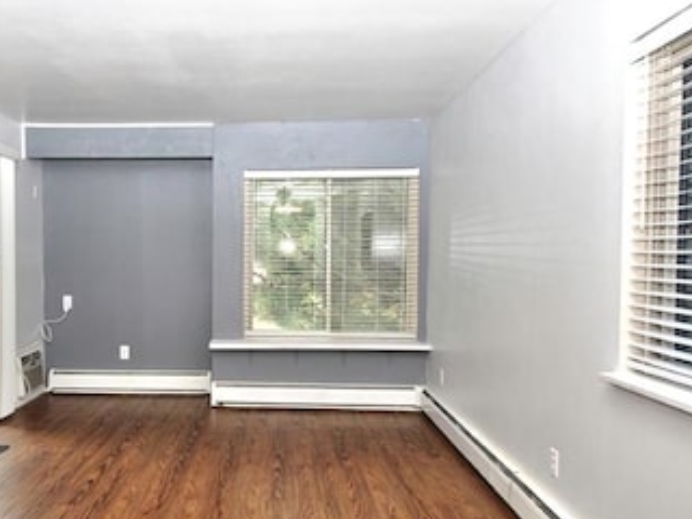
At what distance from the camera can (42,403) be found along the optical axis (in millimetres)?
4890

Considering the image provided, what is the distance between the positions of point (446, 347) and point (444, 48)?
2.16m

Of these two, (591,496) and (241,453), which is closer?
(591,496)

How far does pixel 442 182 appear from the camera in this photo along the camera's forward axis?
478 centimetres

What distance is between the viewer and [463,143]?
13.9 ft

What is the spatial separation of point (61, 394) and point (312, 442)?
267cm

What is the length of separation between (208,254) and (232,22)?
288 centimetres

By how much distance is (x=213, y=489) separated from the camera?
3188 mm

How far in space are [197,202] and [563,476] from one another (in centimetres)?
389

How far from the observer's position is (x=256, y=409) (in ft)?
16.3

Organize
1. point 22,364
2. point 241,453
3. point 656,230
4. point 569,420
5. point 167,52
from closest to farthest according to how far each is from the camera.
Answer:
point 656,230
point 569,420
point 167,52
point 241,453
point 22,364

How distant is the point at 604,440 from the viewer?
94.8 inches

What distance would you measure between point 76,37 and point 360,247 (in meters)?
2.88

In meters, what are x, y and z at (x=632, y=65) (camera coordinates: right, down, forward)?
(0.98, -0.68, 2.31)

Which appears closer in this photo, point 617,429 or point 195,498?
point 617,429

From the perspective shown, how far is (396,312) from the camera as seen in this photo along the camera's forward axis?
17.0 ft

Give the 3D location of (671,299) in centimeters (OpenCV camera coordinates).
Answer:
(106, 14, 218)

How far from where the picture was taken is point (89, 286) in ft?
17.4

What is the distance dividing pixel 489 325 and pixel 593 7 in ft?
5.85

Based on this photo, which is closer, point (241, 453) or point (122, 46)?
point (122, 46)

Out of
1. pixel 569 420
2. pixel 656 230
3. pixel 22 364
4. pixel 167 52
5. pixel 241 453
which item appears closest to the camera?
pixel 656 230

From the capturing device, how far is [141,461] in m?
3.57

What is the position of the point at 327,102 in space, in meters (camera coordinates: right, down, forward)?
(-0.17, -1.17, 4.51)
